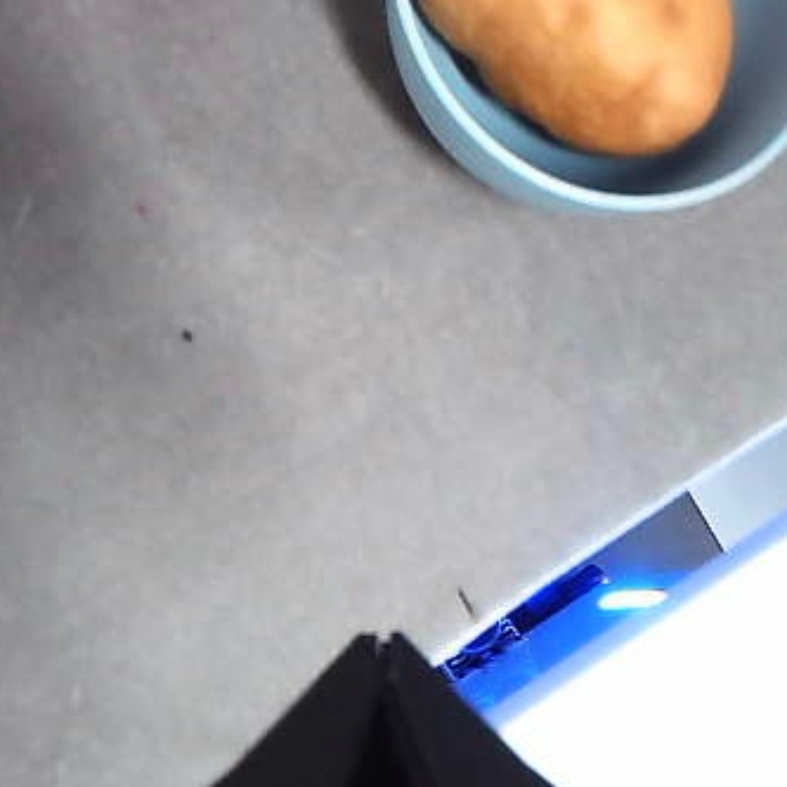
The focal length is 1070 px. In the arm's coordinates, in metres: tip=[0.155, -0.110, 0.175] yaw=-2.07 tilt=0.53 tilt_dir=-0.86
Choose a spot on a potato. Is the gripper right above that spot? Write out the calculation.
Potato: at (573, 8)
Where the gripper would land: (259, 646)
Offset right in the picture: about 0.072 m
Offset up in the picture: about 0.159 m
Picture right, in the arm's axes = (cos(yaw), sin(yaw)) = (cos(-2.07), sin(-2.07)) = (-0.479, -0.878)
Picture up, in the arm's axes = (-sin(yaw), cos(yaw)) = (0.878, -0.479)
Move = offset right * picture right + offset up * picture up = 0.072 * (-0.479, -0.878) + 0.159 * (0.878, -0.479) = (0.105, -0.139) m
New position = tip + move = (0.155, -0.110) + (0.105, -0.139) = (0.260, -0.249) m
Length of the move = sqrt(0.105^2 + (-0.139)^2) = 0.174 m
Lined up (within 0.02 m)? 0.174 >= 0.02, so no
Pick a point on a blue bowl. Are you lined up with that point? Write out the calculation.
Blue bowl: at (781, 83)
Where the gripper would land: (259, 646)
Offset right in the picture: about 0.133 m
Offset up in the picture: about 0.148 m
Picture right, in the arm's axes = (cos(yaw), sin(yaw)) = (cos(-2.07), sin(-2.07)) = (-0.479, -0.878)
Picture up, in the arm's axes = (-sin(yaw), cos(yaw)) = (0.878, -0.479)
Move = offset right * picture right + offset up * picture up = 0.133 * (-0.479, -0.878) + 0.148 * (0.878, -0.479) = (0.066, -0.188) m
New position = tip + move = (0.155, -0.110) + (0.066, -0.188) = (0.221, -0.298) m
Length of the move = sqrt(0.066^2 + (-0.188)^2) = 0.199 m
Lined up (within 0.02 m)? 0.199 >= 0.02, so no
